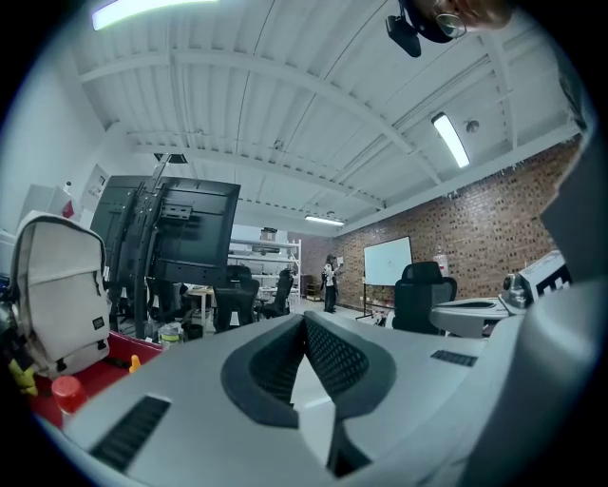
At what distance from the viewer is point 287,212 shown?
4569 millimetres

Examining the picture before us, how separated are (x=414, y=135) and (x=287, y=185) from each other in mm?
2804

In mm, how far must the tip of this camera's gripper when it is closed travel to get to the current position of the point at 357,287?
4926

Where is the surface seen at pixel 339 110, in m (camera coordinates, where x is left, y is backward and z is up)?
(-0.491, -1.541, 1.777)

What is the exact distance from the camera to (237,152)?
7.472ft

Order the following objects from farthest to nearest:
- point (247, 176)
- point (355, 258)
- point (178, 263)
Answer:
point (355, 258)
point (247, 176)
point (178, 263)

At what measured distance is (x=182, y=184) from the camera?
885 mm

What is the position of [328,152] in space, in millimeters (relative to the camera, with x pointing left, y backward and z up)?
(-442, -2338, 1588)

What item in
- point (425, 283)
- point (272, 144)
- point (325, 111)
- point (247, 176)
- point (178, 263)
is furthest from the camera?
point (247, 176)

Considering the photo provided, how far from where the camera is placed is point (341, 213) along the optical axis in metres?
4.87

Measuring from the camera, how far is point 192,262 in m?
0.79

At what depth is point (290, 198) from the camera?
3934mm

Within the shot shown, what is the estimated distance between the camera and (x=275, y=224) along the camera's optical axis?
468.1 centimetres

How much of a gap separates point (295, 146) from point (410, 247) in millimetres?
2954

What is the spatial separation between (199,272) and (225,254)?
0.673 ft

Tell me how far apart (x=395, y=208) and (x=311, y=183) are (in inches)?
98.32

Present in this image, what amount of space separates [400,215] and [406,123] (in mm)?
2444

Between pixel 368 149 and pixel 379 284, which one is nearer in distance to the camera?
pixel 368 149

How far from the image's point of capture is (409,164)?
7.692 ft

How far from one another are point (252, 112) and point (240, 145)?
0.68 meters

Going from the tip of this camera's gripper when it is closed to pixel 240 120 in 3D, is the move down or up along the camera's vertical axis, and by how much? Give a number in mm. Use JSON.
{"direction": "up", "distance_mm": 1821}

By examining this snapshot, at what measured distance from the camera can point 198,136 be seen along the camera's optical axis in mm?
1776

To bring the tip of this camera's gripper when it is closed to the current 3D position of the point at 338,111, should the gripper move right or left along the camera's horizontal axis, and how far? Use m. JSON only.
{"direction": "right", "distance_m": 0.472}

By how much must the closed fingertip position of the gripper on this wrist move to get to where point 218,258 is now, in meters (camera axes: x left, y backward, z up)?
(0.577, -0.763, -0.062)

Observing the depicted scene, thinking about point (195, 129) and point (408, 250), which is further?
point (408, 250)

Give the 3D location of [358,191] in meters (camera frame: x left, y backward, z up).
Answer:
(-1.435, -3.522, 1.287)
